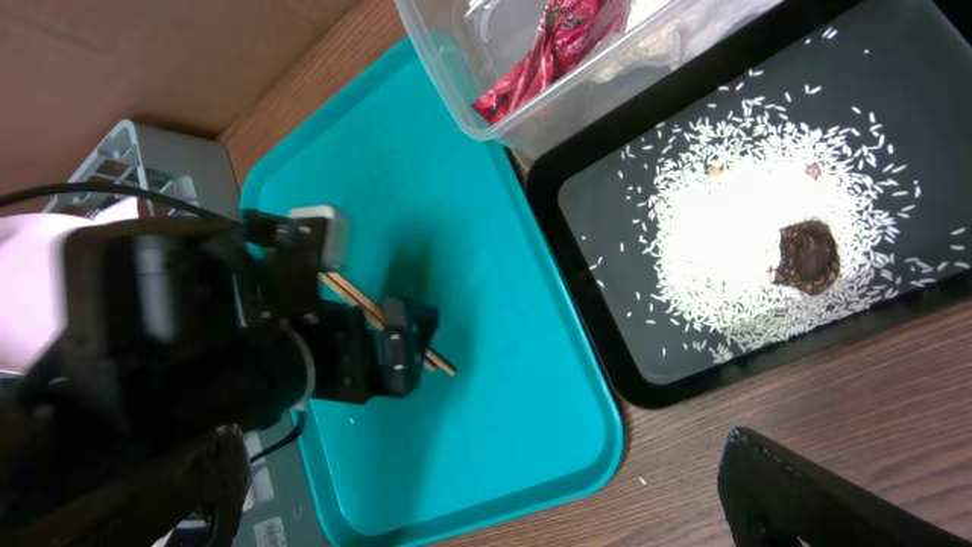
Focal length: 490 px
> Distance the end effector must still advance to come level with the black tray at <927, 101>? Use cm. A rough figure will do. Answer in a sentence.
Moving straight along its axis, the tool tip reaches the level of the black tray at <927, 101> after 22 cm.
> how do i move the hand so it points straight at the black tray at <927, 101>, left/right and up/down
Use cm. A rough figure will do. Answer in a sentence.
The alignment correction needed for the black tray at <927, 101> in the tool frame is 25 cm right and 4 cm up.
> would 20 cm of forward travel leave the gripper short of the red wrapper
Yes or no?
Yes
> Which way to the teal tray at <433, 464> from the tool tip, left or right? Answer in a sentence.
Measured against the claw, the teal tray at <433, 464> lies left.
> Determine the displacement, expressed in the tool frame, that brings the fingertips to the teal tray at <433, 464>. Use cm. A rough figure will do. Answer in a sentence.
Using the gripper's own axes, the move from the fingertips to the teal tray at <433, 464> is 4 cm left, 25 cm down and 24 cm forward.
